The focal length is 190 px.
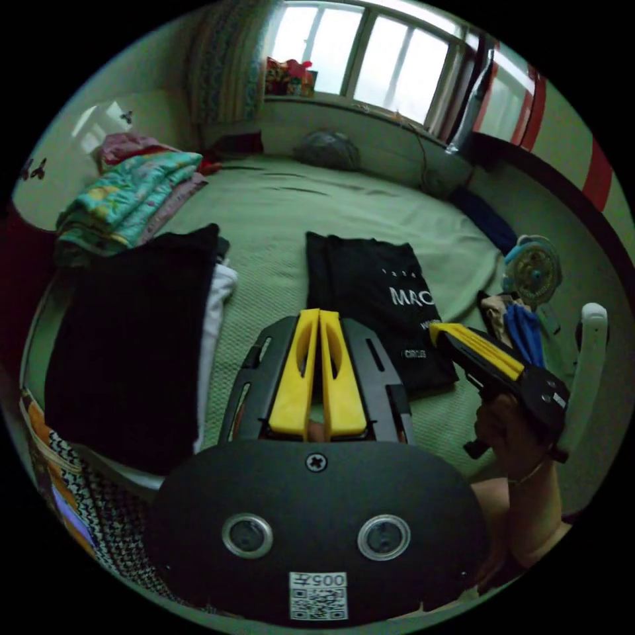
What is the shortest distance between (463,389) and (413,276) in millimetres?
272

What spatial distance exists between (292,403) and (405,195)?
4.027ft

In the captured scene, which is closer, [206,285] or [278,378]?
[278,378]

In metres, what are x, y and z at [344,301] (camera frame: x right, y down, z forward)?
(0.040, -0.038, 0.320)

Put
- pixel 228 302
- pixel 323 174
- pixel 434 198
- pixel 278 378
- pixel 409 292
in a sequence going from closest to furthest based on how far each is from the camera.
pixel 278 378
pixel 228 302
pixel 409 292
pixel 323 174
pixel 434 198

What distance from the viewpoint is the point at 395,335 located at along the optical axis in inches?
12.31

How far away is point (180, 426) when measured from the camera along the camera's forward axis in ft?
0.570

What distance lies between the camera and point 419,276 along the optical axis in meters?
0.400

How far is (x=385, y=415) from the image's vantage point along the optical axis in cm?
6.6

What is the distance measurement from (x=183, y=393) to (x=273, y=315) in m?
0.178

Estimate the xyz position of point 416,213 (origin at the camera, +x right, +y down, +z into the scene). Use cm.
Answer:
(45.0, -51.6, 71.8)

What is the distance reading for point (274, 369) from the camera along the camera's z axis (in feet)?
0.267

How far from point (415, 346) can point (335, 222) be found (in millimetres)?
402

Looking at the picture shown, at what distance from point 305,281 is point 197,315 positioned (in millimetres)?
202

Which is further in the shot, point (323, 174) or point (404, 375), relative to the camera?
point (323, 174)

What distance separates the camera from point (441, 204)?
0.992 meters

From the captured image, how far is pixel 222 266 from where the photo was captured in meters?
0.283

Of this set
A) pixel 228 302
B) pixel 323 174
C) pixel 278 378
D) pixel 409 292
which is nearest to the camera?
pixel 278 378

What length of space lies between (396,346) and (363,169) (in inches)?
53.69

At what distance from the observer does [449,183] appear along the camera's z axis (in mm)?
1018

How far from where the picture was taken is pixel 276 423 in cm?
6.2

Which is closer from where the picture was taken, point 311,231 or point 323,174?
point 311,231

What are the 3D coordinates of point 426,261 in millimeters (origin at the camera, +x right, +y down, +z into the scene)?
(306, -180, 471)
